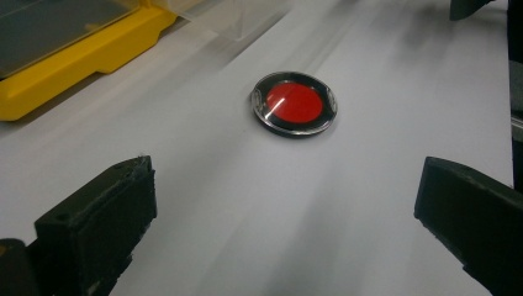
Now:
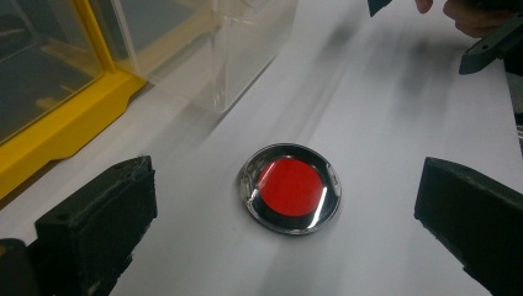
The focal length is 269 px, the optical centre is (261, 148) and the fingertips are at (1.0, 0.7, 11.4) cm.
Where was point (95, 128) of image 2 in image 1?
[131, 52]
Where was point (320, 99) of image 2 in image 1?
[327, 44]
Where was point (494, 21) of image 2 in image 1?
out of view
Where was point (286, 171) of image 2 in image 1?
[292, 93]
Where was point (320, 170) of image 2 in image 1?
[320, 93]
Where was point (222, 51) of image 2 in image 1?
out of view
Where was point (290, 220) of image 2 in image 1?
[293, 124]
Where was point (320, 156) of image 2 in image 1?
[322, 83]
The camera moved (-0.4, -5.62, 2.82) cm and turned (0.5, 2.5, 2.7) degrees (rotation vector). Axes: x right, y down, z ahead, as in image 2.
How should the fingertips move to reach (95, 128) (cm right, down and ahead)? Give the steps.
Match in image 1: (131, 52)
Lens distortion: small
Corrected for the turn = (131, 52) rotated by (-0.5, -2.5, -2.7) degrees = (112, 59)
Parallax in y = 59 − 128 = -69 px
Pixels from centre = 59 − 148 = -89 px
Depth = (focal length × move down − pixels from centre × move ahead) / parallax = (269 × (-5.62) − (-89) × 2.82) / (-69) = (-1511.78 − (-250.98)) / (-69) = -1260.8 / (-69) = 18.3 cm
Right of the camera = (x − centre x) × depth / focal length = (95 − 261) × 18.3 / 269 = -11.3 cm
Down from the camera = (y − centre y) × depth / focal length = (128 − 148) × 18.3 / 269 = -1.4 cm
From the fingertips = (right, down, depth) − fingertips = (-11.3, -1.4, 18.3) − (1.0, 0.7, 11.4) = (-12.3, -2.1, 6.9) cm
Between the fingers? no
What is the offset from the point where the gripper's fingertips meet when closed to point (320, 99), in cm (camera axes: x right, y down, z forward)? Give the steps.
Match in image 1: (327, 44)
Lens distortion: small
Corrected for the turn = (327, 44) rotated by (-0.5, -2.5, -2.7) degrees = (310, 45)
Parallax in y = 45 − 99 = -54 px
Pixels from centre = 45 − 148 = -103 px
Depth = (focal length × move down − pixels from centre × move ahead) / parallax = (269 × (-5.62) − (-103) × 2.82) / (-54) = (-1511.78 − (-290.46)) / (-54) = -1221.32 / (-54) = 22.6 cm
Right of the camera = (x − centre x) × depth / focal length = (320 − 261) × 22.6 / 269 = 5.0 cm
Down from the camera = (y − centre y) × depth / focal length = (99 − 148) × 22.6 / 269 = -4.1 cm
From the fingertips = (right, down, depth) − fingertips = (5.0, -4.1, 22.6) − (1.0, 0.7, 11.4) = (4.0, -4.8, 11.2) cm
Between the fingers? no
